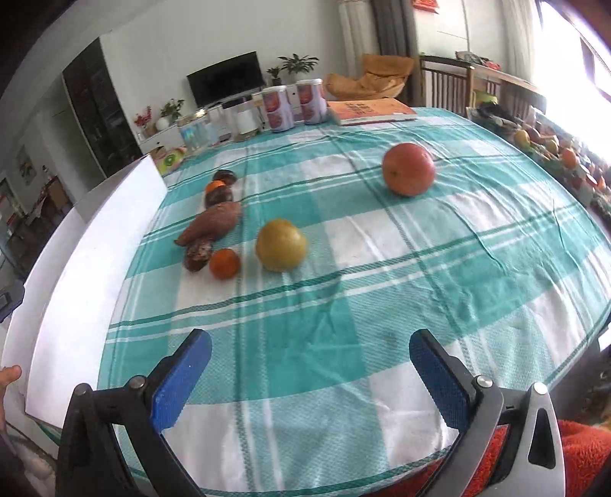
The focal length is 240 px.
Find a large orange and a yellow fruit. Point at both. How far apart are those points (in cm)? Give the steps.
Large orange: at (408, 168), depth ~ 24.1 cm
Yellow fruit: at (281, 249), depth ~ 20.4 cm
Offset across the image ~ 17.1 cm
Depth offset = 24.1 - 20.4 = 3.7 cm
Straight-line distance = sqrt(offset across the image**2 + depth offset**2) = sqrt(17.1**2 + 3.7**2) = 17.5 cm
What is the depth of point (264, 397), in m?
0.153
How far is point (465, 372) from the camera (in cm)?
6.6
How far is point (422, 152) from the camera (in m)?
0.235
